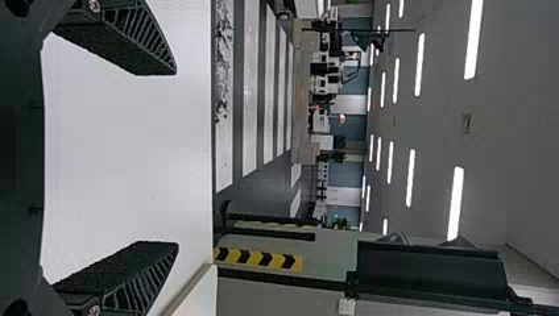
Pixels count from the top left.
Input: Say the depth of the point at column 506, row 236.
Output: about 272 centimeters
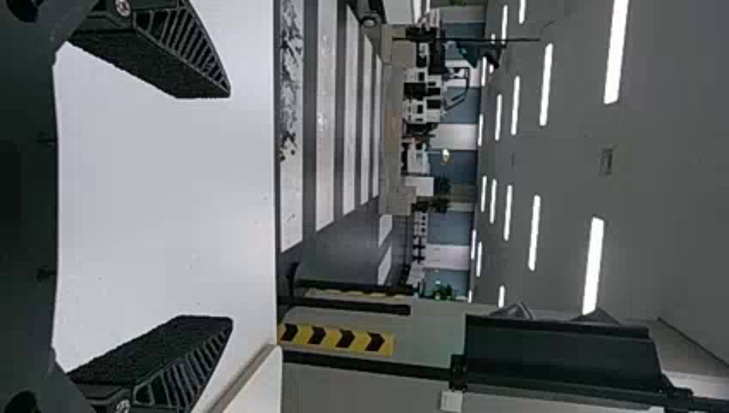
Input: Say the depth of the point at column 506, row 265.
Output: about 817 centimeters
